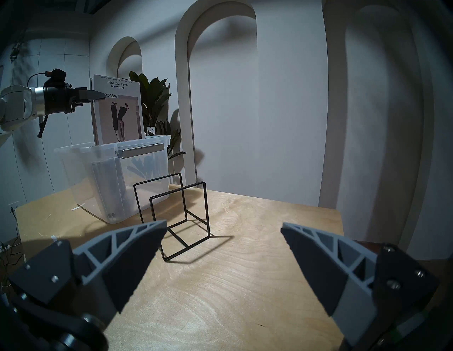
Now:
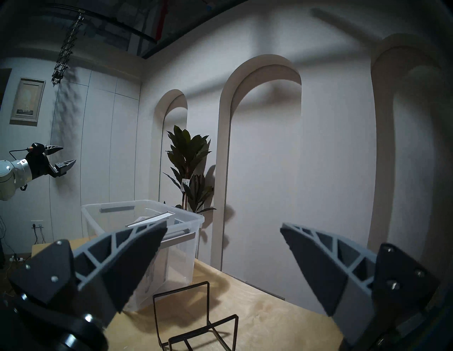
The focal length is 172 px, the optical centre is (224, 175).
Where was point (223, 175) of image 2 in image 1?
[188, 119]
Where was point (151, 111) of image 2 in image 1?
[103, 63]
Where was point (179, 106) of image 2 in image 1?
[132, 54]
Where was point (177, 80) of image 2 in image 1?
[127, 27]
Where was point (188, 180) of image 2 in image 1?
[152, 128]
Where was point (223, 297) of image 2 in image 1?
[197, 201]
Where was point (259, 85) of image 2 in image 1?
[215, 21]
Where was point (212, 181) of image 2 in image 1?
[177, 126]
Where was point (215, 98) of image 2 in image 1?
[169, 39]
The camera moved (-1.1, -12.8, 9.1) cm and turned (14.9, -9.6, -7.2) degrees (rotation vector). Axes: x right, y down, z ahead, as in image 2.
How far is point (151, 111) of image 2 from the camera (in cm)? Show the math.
Same point in image 1: (103, 63)
Lens distortion: too large to triangulate
Estimated depth: about 245.3 cm
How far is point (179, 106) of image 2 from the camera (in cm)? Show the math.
Same point in image 1: (132, 54)
Lens distortion: too large to triangulate
Estimated depth: about 237.8 cm
